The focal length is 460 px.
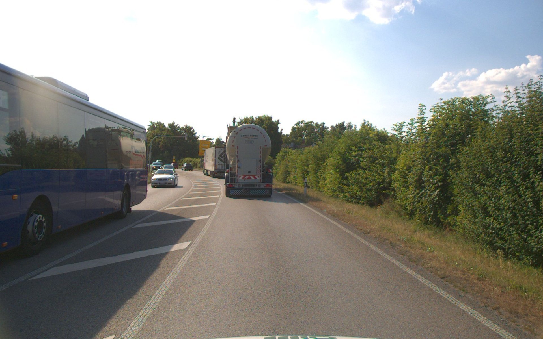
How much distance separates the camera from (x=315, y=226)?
1214 cm

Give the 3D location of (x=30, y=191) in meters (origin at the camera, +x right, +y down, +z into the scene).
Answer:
(-3.94, 0.38, 7.33)

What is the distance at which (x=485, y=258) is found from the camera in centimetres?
840

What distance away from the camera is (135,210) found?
50.9 feet

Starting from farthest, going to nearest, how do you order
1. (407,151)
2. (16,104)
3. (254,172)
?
(254,172)
(407,151)
(16,104)

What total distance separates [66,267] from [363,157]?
15.8m

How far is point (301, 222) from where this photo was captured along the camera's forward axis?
13155 millimetres

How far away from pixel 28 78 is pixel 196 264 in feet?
12.9

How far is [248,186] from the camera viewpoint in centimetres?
2378

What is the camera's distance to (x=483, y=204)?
9356 mm

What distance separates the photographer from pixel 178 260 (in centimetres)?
766

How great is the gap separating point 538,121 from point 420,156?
5128 mm

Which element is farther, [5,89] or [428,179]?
[428,179]

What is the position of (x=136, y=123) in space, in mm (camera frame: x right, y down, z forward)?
(-4690, -1400, 15343)

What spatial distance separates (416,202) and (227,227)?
5.82m

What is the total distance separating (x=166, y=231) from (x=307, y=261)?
15.8 feet

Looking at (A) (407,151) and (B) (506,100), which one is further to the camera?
(A) (407,151)

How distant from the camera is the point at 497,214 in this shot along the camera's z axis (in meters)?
8.77

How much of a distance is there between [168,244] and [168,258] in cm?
143

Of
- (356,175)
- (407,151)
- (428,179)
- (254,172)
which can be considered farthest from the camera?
(254,172)

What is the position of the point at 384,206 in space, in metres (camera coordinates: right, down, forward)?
(4.07, 1.42, 17.11)

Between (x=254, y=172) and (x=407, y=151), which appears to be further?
(x=254, y=172)

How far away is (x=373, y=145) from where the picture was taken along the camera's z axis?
2112cm
